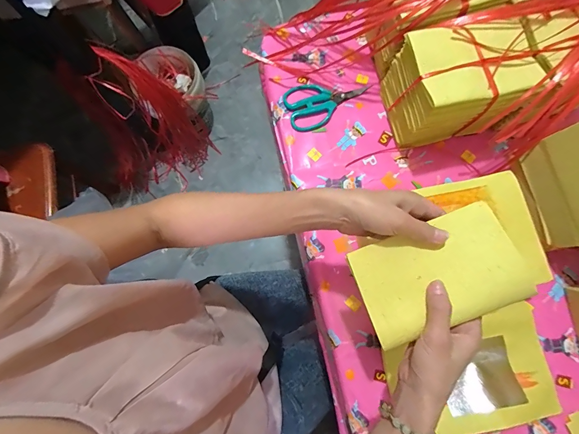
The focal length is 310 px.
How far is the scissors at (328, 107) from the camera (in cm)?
54.8
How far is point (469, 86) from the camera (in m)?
0.418
